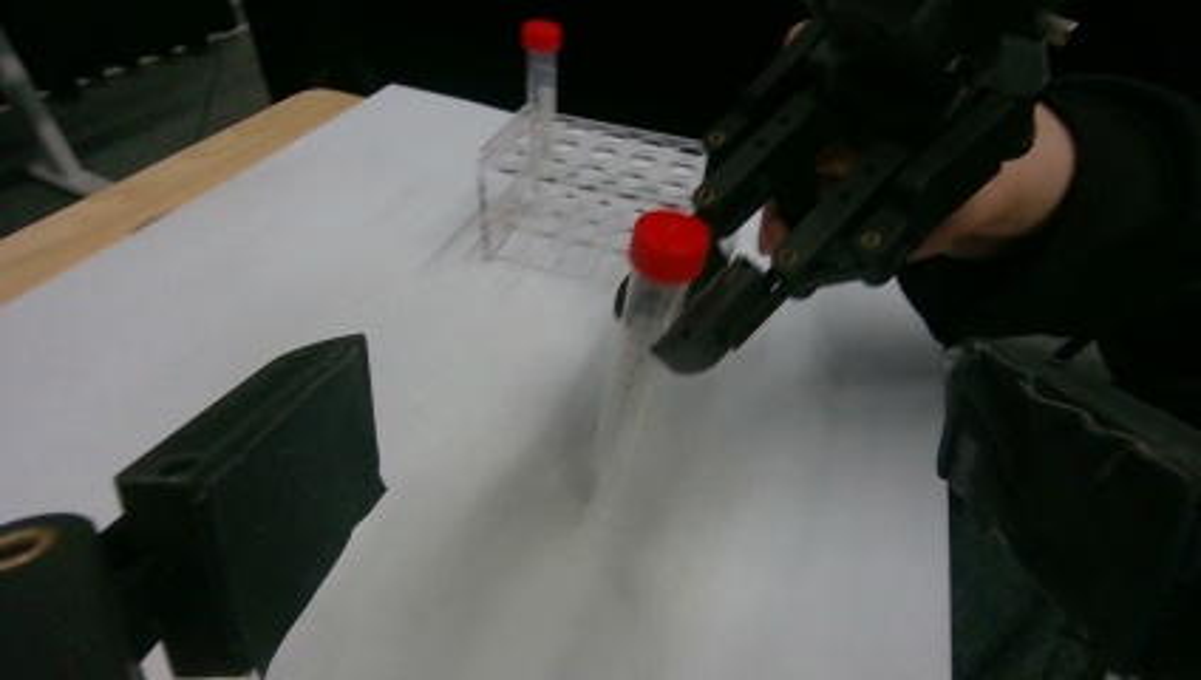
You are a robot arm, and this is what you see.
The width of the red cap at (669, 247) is 2 centimeters.
